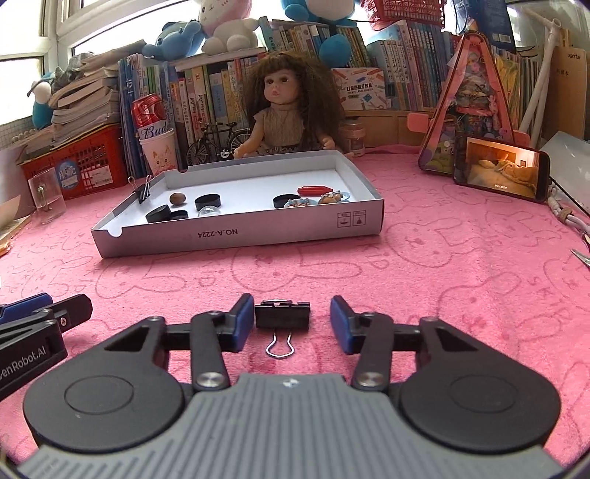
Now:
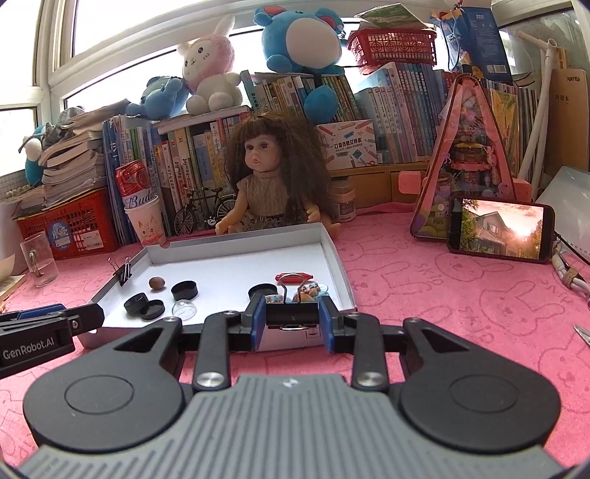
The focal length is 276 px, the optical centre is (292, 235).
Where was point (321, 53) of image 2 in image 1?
[336, 6]
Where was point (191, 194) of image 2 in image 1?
[206, 128]
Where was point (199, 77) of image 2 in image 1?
[217, 22]
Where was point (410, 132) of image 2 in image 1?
[417, 84]
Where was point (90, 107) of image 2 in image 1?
[102, 51]
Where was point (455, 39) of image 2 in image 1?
[463, 8]
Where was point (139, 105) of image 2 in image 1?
[156, 46]
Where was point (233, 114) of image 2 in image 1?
[251, 54]
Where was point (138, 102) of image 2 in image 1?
[155, 43]
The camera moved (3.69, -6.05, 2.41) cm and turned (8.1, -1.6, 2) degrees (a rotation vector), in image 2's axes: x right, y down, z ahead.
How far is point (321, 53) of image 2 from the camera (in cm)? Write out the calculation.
Same point in image 1: (336, 6)
Lens distortion: too large to triangulate
Estimated depth ≈ 53.1 cm
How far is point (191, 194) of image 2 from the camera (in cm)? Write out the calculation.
Same point in image 1: (206, 128)
Lens distortion: too large to triangulate
Estimated depth ≈ 57.7 cm
